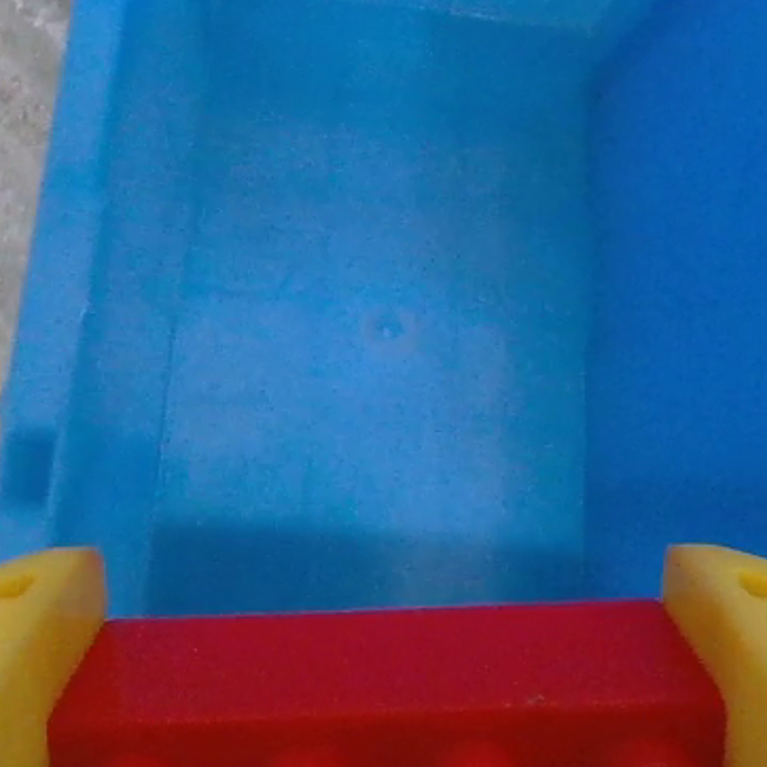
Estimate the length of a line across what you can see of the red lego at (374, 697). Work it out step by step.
True span ≈ 5.8 cm
Edge pixels: (64, 697), (719, 697)
Span in the image = 719 - 64 = 655 px
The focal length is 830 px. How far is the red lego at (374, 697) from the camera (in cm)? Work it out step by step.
Depth = focal length × true span / span in the image = 830 × 5.8 / 655 = 7.3 cm
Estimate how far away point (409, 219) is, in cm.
26.0
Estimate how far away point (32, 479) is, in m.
0.128
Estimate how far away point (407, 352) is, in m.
0.250
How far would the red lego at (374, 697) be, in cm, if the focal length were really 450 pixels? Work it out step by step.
Depth = focal length × true span / span in the image = 450 × 5.8 / 655 = 4.0 cm
